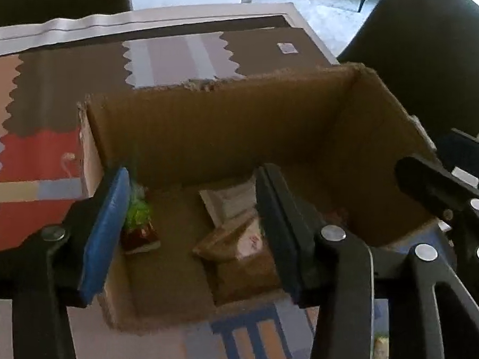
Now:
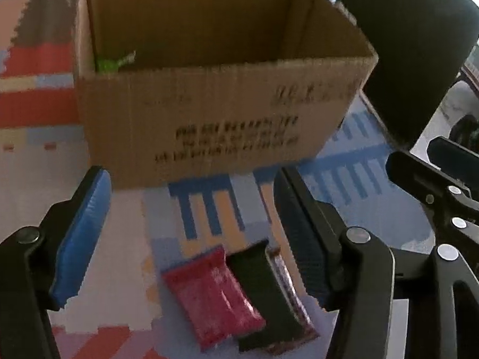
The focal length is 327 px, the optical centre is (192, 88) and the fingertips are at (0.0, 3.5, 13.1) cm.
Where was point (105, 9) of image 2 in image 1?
[116, 132]
